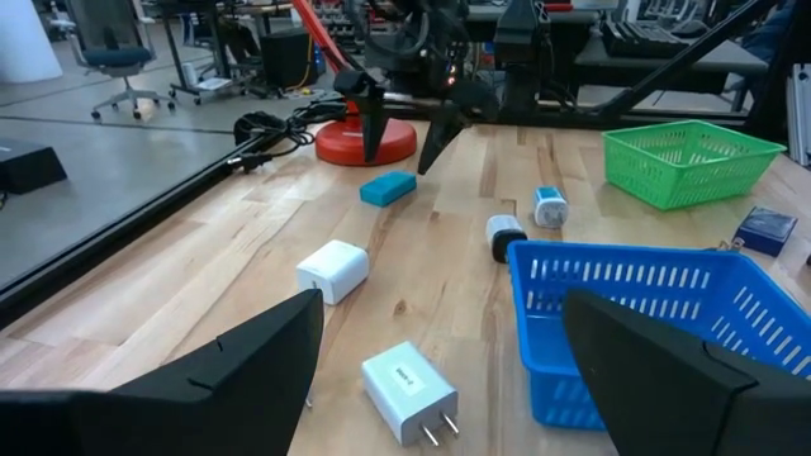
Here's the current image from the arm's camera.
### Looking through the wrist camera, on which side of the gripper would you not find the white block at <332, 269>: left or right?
right

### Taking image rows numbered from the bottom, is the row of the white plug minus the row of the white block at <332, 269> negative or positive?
negative

